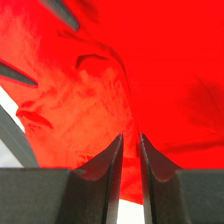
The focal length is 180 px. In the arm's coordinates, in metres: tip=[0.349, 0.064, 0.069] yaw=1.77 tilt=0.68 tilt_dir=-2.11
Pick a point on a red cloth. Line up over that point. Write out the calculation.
Red cloth: at (207, 60)
Where the gripper would land: (158, 113)
Offset right in the picture ~ 0.040 m
Offset up in the picture ~ 0.057 m
Picture right, in the arm's axes = (cos(yaw), sin(yaw)) = (cos(1.77), sin(1.77)) = (-0.198, 0.980)
Picture up, in the arm's axes = (-sin(yaw), cos(yaw)) = (-0.980, -0.198)
Move = offset right * picture right + offset up * picture up = 0.040 * (-0.198, 0.980) + 0.057 * (-0.980, -0.198) = (-0.064, 0.028) m
New position = tip + move = (0.349, 0.064) + (-0.064, 0.028) = (0.285, 0.092) m
Length of the move = sqrt((-0.064)**2 + 0.028**2) = 0.070 m
Already lined up (within 0.02 m)? 0.070 >= 0.02, so no
